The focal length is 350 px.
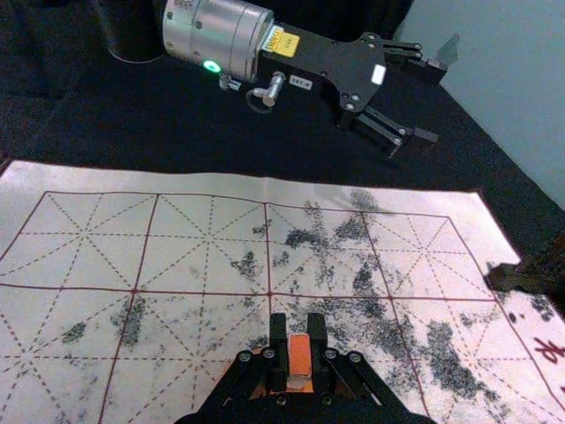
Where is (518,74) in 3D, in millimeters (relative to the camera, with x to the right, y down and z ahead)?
(334, -193, 483)

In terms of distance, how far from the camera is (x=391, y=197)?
1.233 ft

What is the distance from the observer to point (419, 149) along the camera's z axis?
0.26 m

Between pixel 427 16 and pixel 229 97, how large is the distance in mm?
498

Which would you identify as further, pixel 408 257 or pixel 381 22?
pixel 381 22

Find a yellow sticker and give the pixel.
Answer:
(287, 45)

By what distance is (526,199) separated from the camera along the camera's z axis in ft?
1.36

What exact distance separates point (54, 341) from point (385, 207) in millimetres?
303

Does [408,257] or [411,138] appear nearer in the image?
[411,138]

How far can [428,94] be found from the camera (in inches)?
23.71

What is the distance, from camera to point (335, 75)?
260 millimetres

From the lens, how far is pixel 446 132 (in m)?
0.51

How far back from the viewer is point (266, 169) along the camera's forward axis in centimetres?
37.4

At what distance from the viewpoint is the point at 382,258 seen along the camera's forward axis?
310 millimetres

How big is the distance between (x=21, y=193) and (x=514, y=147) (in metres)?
0.59

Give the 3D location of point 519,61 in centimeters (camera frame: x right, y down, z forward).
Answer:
(33.6, -21.2, 48.3)

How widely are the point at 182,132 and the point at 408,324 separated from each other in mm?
306

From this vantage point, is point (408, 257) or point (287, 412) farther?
point (408, 257)
